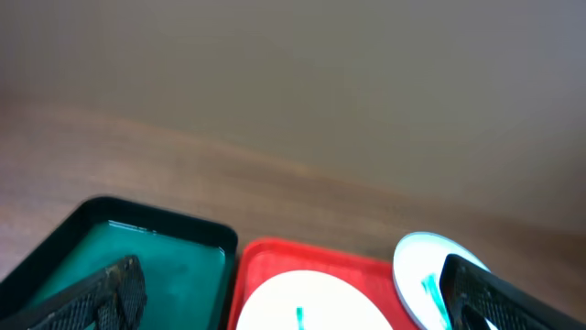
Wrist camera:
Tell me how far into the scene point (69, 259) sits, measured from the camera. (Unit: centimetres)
Roughly 32.0 centimetres from the viewpoint.
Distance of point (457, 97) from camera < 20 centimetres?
no
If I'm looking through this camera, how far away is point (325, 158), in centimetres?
Its depth is about 64.6 centimetres.
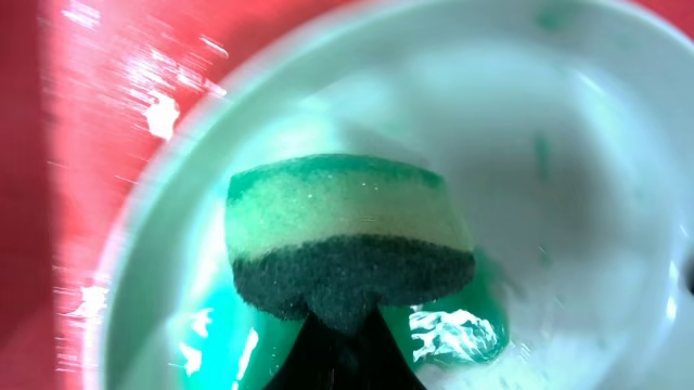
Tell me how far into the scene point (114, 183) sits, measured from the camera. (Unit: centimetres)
Roughly 8.6 centimetres from the viewpoint.
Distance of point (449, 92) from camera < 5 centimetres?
no
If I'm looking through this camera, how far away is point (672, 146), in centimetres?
Its depth is about 10.8 centimetres.
